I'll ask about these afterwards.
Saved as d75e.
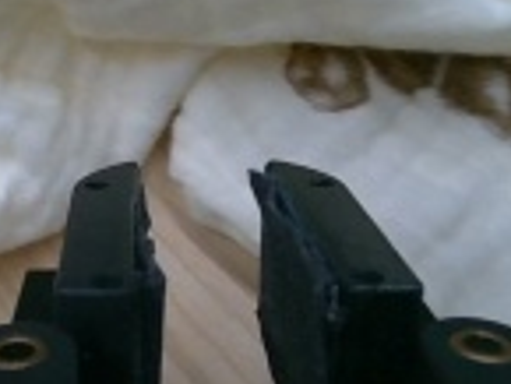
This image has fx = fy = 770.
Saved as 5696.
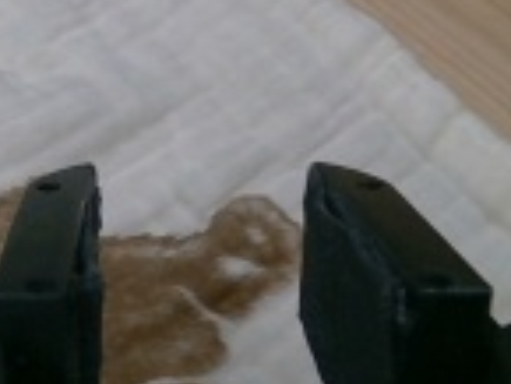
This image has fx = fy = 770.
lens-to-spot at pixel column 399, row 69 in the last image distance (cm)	19.6
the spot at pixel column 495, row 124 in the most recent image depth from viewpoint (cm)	19.0
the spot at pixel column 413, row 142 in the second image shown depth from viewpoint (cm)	18.6
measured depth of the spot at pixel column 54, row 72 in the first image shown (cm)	13.0
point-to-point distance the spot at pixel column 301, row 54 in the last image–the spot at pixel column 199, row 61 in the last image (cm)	2.6
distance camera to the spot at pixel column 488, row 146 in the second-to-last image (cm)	13.1
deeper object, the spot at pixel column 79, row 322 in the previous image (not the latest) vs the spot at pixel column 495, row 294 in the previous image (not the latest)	spot at pixel column 495, row 294 in the previous image (not the latest)
